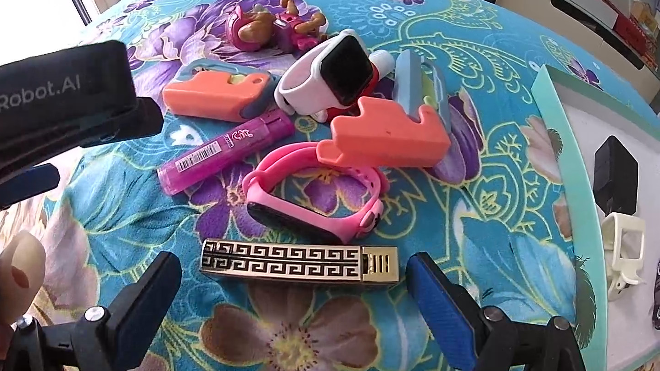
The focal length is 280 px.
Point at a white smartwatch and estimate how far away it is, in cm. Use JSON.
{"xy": [330, 79], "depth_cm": 13.9}
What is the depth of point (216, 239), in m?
0.112
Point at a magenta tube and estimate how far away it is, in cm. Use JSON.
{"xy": [224, 154], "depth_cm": 14.7}
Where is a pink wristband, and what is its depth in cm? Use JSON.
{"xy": [316, 198], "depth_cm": 14.0}
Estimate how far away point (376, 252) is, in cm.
10.5
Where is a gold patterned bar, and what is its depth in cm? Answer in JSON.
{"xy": [299, 263], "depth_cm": 10.5}
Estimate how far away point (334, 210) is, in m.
0.136
